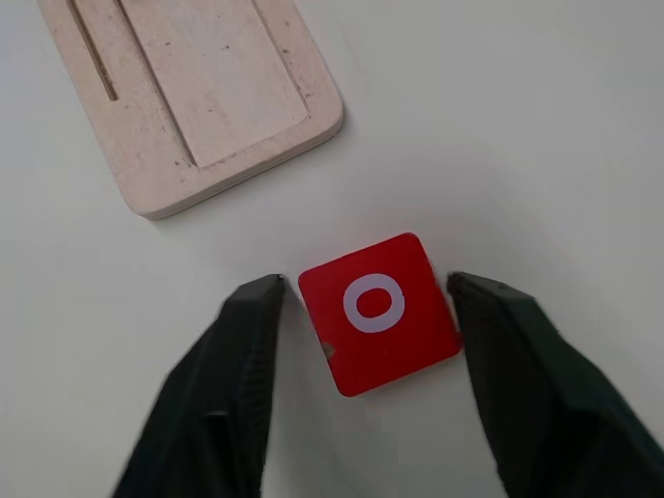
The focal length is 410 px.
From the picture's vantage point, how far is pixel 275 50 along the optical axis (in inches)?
4.57

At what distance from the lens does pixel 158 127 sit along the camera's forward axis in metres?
0.109

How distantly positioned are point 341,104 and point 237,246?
0.049 meters

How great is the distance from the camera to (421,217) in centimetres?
11.6

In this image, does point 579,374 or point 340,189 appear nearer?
point 579,374

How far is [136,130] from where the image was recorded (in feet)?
0.358

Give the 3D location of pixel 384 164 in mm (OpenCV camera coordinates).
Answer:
(17, -23, 117)

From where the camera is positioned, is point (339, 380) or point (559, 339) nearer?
point (559, 339)

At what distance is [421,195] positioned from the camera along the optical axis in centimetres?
11.6

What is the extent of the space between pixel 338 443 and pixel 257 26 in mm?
116

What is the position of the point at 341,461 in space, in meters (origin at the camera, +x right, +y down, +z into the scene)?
(0.004, 0.054, 0.103)

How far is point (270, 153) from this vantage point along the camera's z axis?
0.112m

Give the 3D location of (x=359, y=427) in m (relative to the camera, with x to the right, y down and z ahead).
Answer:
(0.009, 0.047, 0.106)

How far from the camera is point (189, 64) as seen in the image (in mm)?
116

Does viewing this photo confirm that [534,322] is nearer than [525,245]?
Yes

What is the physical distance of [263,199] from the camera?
0.115 meters

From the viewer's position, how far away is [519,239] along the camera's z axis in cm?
11.4

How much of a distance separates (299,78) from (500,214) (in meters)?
0.068

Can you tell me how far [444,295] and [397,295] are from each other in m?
0.019

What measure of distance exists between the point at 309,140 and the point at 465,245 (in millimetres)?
52
